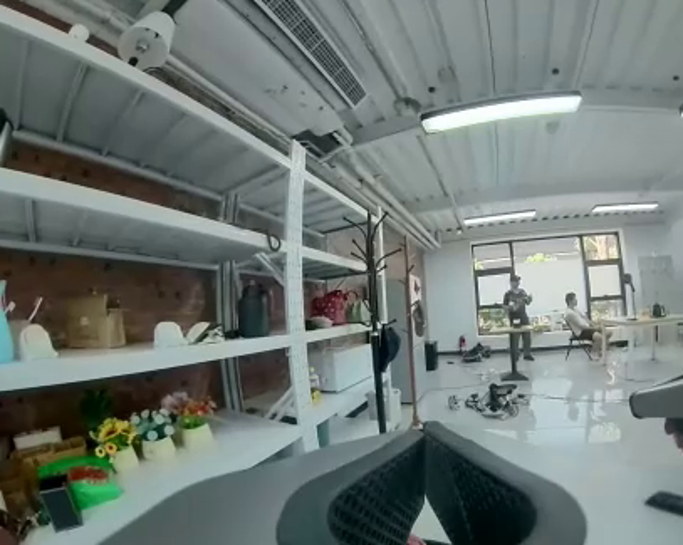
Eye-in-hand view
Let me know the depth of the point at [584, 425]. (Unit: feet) 3.9
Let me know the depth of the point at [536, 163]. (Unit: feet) 8.2
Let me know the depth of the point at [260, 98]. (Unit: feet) 5.3
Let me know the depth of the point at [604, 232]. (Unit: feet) 10.9
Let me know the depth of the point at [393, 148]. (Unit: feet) 8.8
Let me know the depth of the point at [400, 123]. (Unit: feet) 6.9
